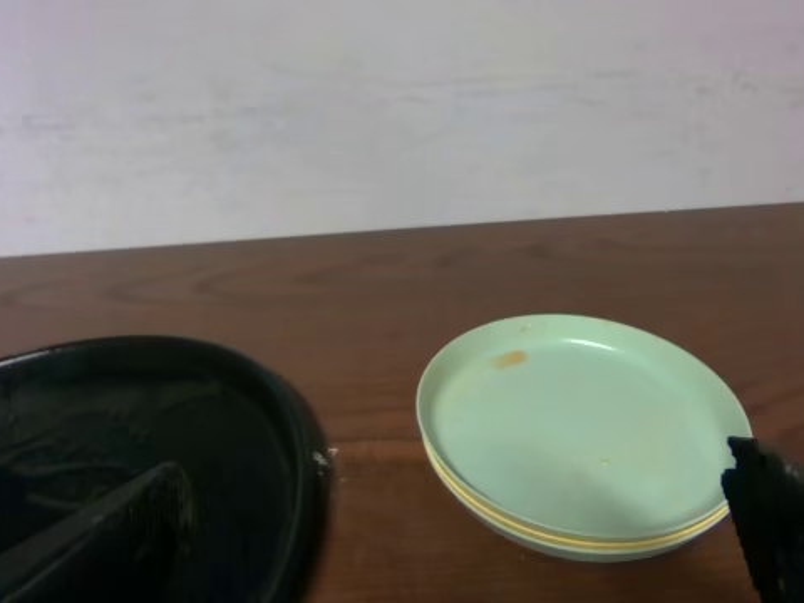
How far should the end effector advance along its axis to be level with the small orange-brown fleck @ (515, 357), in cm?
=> 25.9
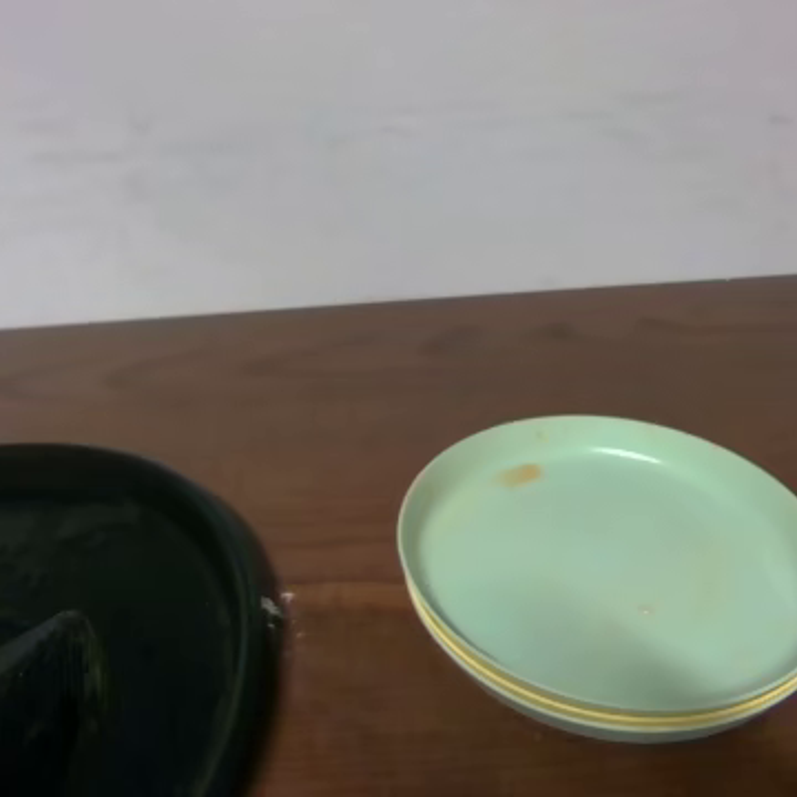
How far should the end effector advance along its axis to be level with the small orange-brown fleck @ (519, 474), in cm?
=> 25.7
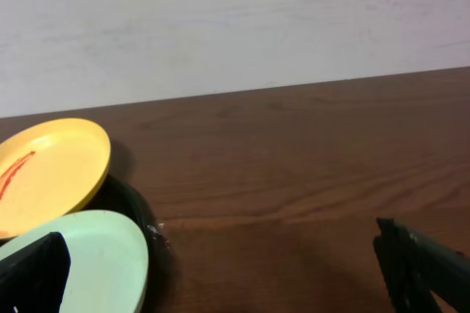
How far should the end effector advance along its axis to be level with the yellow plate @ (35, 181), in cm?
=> 25.8
